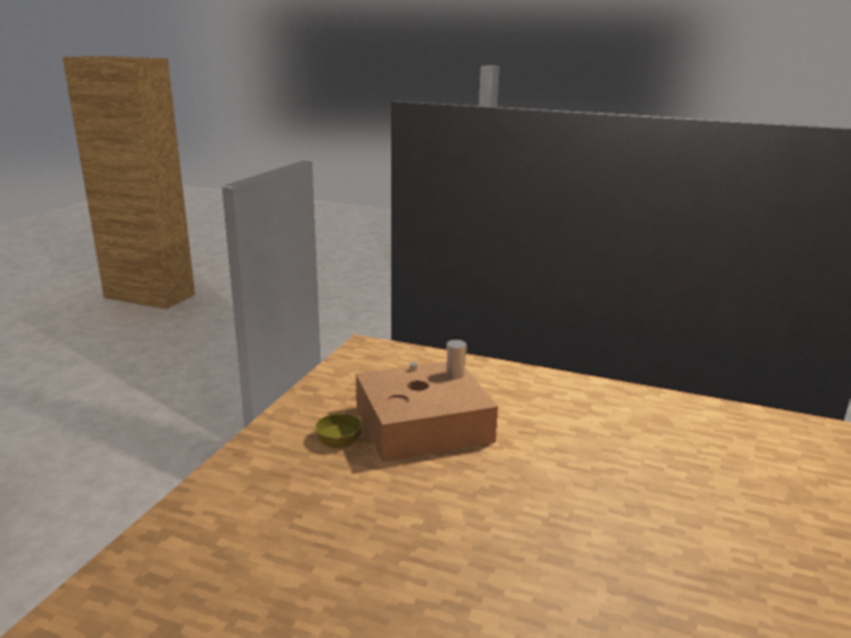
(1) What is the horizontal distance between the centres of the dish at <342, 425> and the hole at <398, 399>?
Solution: Around 95 mm
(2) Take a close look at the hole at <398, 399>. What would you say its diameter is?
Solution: Around 35 mm
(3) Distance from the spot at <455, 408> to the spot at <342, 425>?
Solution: Around 195 mm
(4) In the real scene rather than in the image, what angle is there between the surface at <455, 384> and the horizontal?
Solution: Around 1 deg
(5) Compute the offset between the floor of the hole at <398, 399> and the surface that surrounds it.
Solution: Around 5 mm
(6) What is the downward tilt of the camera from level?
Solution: Around 23 deg
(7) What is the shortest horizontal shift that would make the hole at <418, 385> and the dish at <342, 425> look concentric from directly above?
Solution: Around 138 mm
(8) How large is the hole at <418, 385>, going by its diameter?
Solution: Around 37 mm
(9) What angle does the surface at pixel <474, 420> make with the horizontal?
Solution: Around 90 deg
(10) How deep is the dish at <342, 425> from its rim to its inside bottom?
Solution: Around 18 mm
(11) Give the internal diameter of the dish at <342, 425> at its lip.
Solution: Around 69 mm
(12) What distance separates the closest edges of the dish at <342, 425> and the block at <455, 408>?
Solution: Around 13 mm
